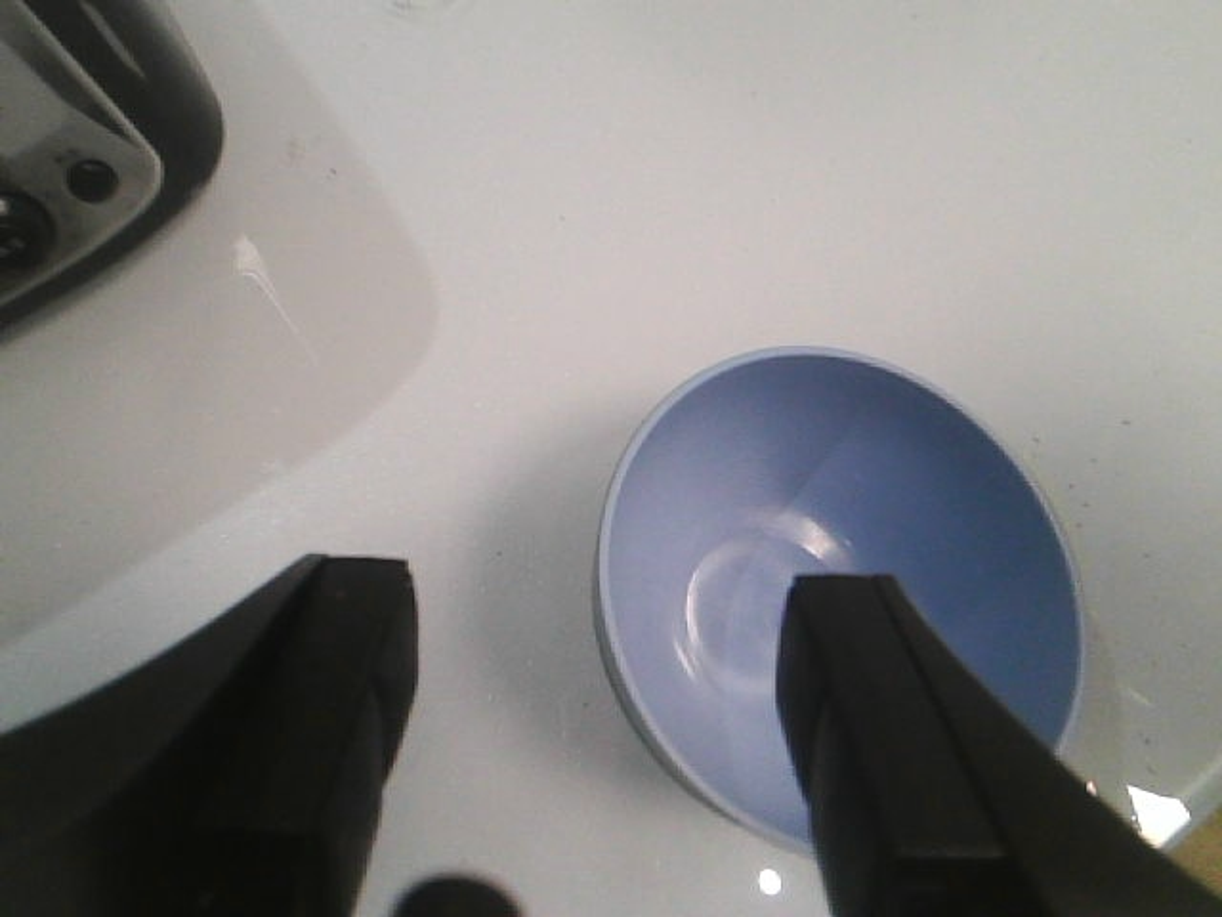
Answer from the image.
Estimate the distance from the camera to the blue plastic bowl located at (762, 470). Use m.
0.294 m
